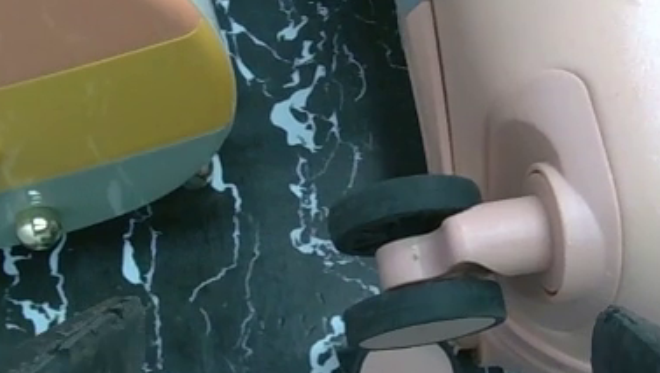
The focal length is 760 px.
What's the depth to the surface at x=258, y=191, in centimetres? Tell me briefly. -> Depth: 45.7 cm.
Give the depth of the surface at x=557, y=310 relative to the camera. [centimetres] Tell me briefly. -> 25.1 cm or so.
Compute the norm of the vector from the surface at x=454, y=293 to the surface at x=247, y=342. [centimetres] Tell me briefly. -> Around 22.1 cm, point to point.
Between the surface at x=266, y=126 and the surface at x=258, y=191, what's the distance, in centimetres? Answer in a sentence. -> They're about 4.2 cm apart.
